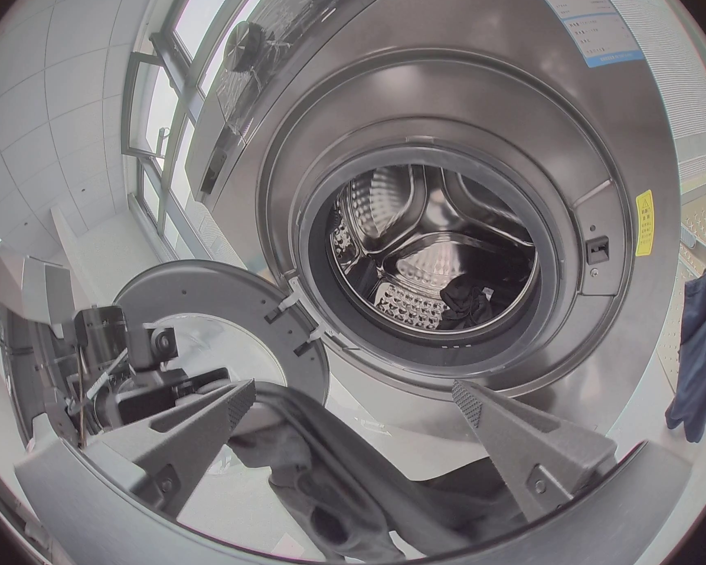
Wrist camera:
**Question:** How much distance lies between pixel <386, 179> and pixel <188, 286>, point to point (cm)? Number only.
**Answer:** 45.0

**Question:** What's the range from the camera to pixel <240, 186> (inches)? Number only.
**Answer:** 10.2

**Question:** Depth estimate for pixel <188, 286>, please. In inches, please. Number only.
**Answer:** 10.7

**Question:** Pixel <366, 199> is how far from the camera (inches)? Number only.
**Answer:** 20.1

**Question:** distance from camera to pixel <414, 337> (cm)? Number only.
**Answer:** 36.4

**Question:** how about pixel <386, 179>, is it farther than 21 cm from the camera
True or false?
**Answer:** true

